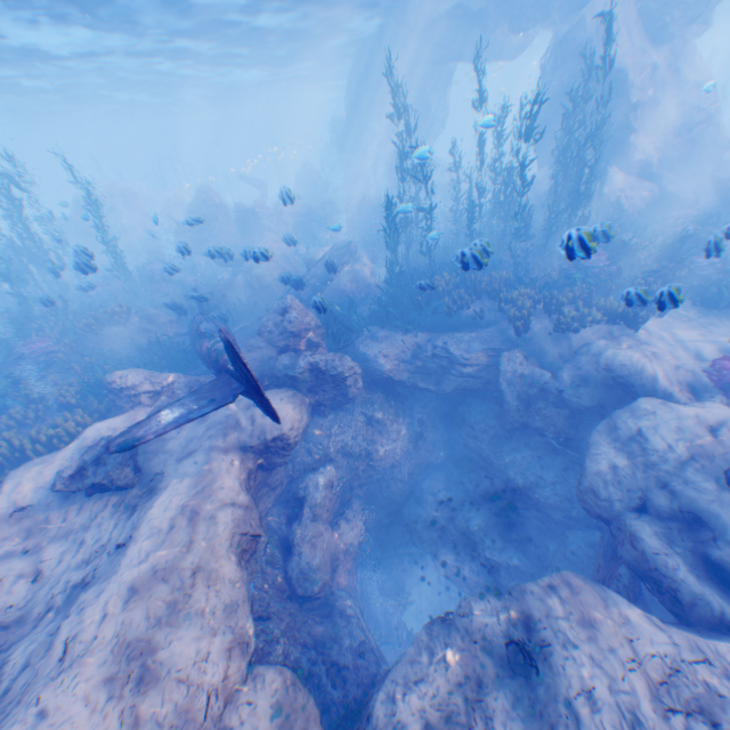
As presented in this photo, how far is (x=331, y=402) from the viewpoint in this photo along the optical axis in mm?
11359

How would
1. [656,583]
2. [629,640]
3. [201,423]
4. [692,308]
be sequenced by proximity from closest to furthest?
[629,640] < [656,583] < [201,423] < [692,308]

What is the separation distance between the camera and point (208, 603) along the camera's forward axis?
218 inches

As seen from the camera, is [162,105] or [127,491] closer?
[127,491]

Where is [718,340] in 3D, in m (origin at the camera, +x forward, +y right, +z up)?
(10.27, 9.94, 0.69)

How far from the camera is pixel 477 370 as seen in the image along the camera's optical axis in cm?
1169

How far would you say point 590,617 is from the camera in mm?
5625

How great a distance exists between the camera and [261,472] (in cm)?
877

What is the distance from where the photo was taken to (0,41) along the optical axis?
19188 mm

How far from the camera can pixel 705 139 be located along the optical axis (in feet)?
63.1

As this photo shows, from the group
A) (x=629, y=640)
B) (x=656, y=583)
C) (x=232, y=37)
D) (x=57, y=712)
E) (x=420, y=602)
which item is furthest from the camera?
(x=232, y=37)

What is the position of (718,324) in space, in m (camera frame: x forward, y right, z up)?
(11.42, 11.05, 1.27)

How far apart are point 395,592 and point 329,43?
123 ft

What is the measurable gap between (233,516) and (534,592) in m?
5.33

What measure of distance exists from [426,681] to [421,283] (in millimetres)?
8819

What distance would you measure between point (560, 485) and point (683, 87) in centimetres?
2267

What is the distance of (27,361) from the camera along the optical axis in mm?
13516

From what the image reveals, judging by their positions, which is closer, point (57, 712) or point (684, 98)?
point (57, 712)

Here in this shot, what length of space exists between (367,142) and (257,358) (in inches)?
1204

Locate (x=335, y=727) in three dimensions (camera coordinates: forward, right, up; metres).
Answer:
(7.33, -0.58, -7.27)

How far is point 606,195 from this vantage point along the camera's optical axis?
16.2m

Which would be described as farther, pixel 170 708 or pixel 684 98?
pixel 684 98

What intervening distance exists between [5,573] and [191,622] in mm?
3952
